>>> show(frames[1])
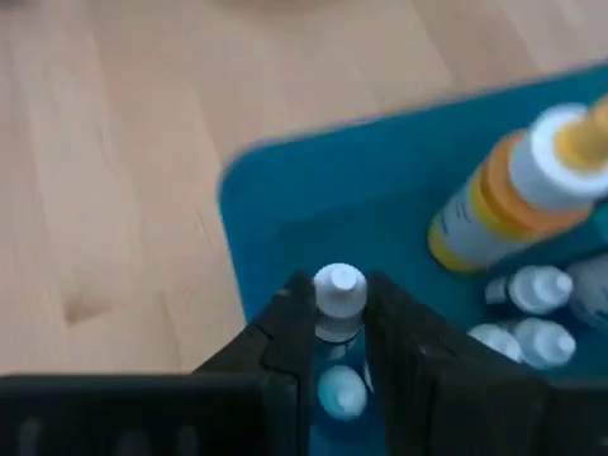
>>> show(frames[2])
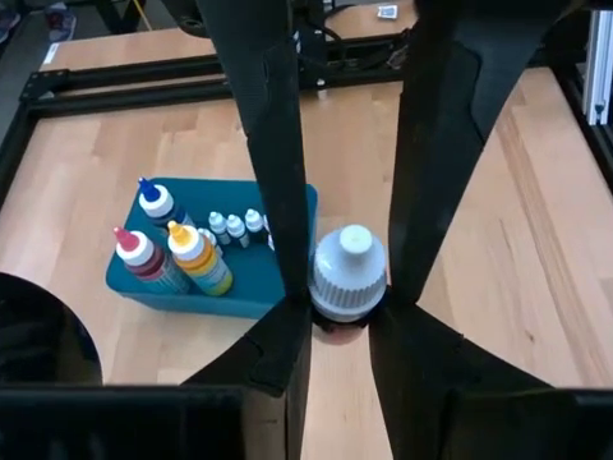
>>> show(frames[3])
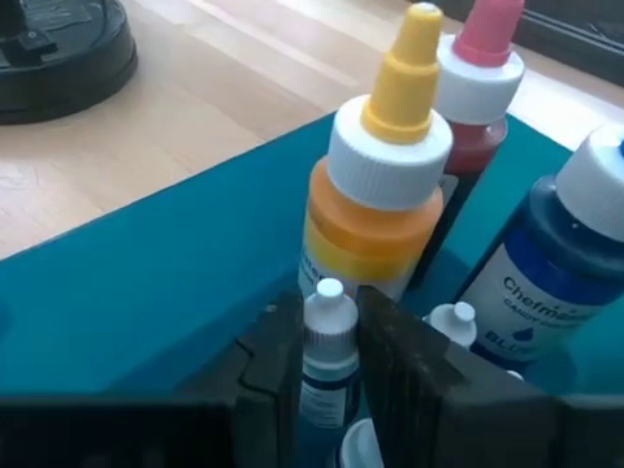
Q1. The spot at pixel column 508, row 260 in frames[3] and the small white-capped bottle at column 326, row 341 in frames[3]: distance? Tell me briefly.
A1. That's roughly 6 centimetres.

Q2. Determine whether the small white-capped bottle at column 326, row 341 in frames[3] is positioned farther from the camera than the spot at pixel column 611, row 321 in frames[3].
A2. no

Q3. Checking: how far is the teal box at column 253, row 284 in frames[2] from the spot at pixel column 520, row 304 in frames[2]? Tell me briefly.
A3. It comes to 26 centimetres.

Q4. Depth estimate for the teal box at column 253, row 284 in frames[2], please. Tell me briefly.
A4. It's roughly 42 centimetres from the lens.

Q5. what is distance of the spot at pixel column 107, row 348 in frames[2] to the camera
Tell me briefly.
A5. Depth: 40 centimetres.

